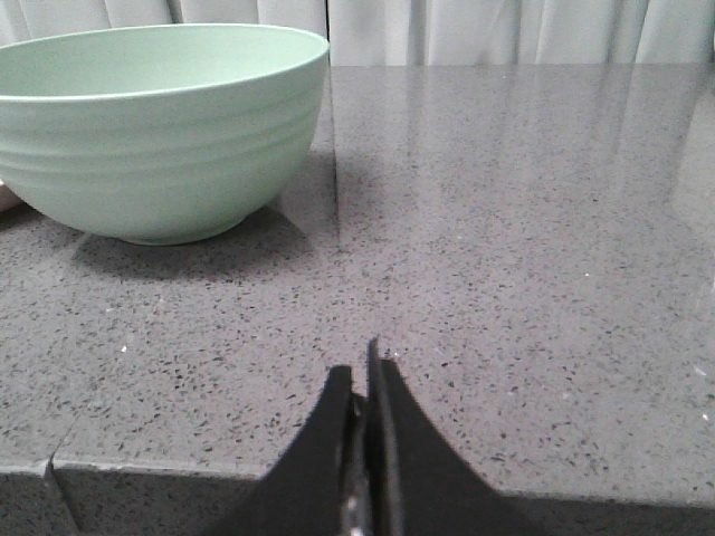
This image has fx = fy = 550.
Prompt: Is it the bowl seen at column 156, row 133 or pixel column 612, row 181 that's closer to the camera?
Response: the bowl seen at column 156, row 133

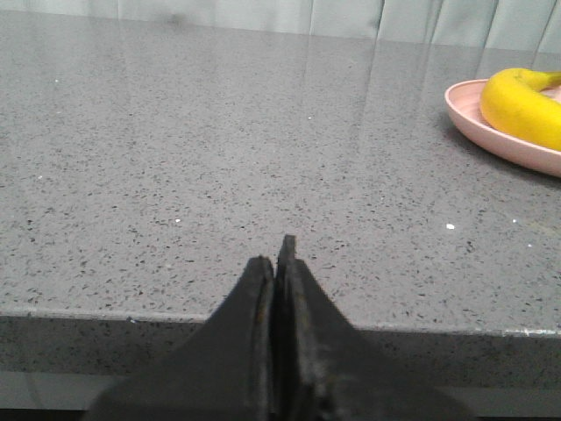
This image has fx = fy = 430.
Prompt: Is it pixel column 449, row 184 or pixel column 379, row 302 that's closer to the camera?
Response: pixel column 379, row 302

